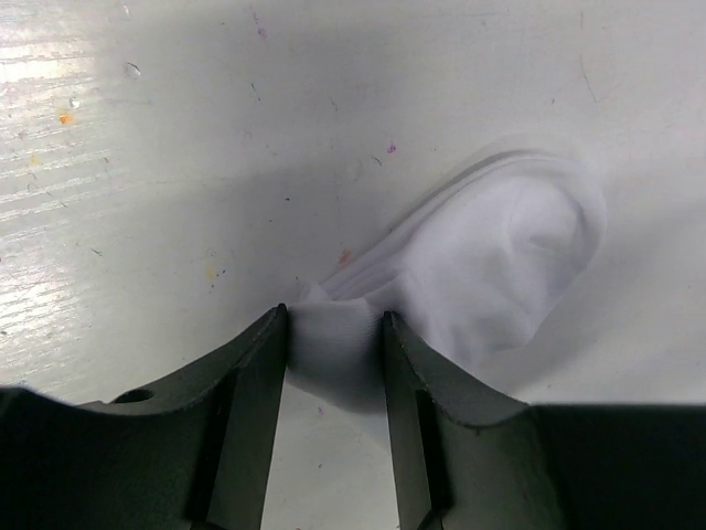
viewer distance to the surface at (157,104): 5 inches
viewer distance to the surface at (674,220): 9 inches
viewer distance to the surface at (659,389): 11 inches
